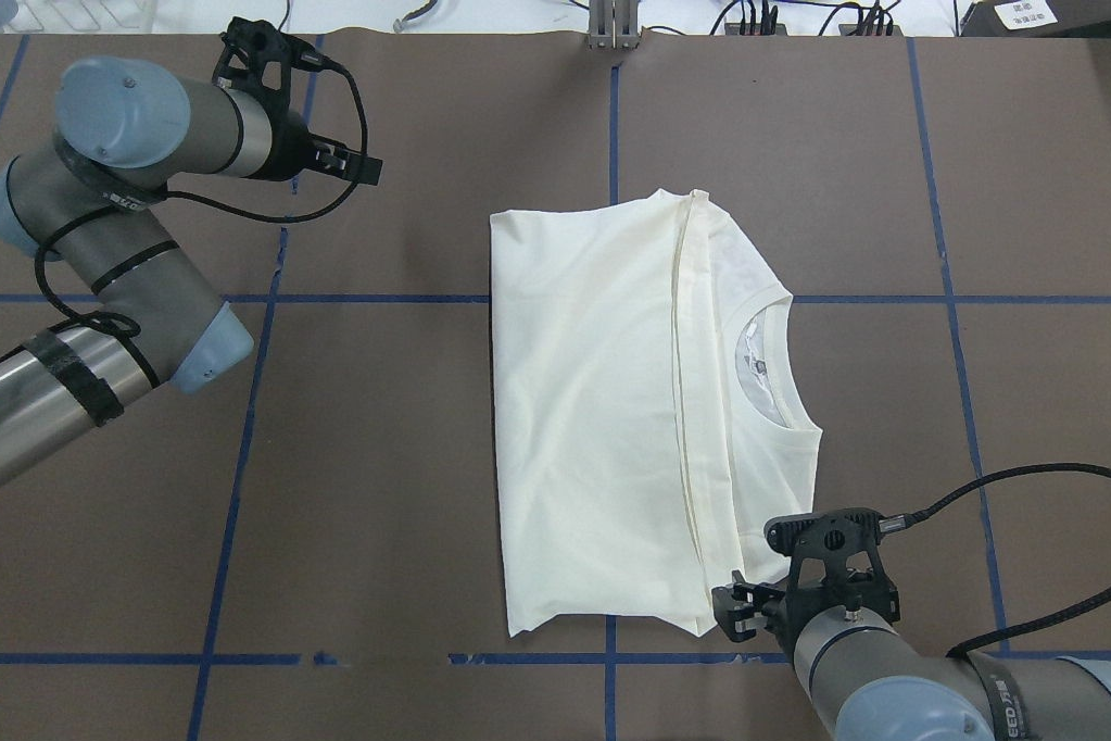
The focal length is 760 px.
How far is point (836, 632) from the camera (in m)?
0.50
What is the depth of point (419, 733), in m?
0.73
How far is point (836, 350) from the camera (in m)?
0.88
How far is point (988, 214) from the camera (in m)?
0.94
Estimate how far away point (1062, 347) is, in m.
0.89
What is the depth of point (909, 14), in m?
1.20
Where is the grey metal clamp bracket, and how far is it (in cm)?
(613, 24), 99.1 cm
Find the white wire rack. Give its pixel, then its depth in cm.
(32, 15), 115.8 cm
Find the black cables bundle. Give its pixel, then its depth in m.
(872, 19), 1.124 m
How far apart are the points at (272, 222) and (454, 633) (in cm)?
54.6
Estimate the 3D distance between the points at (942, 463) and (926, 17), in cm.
77.5
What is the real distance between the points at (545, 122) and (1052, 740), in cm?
85.6
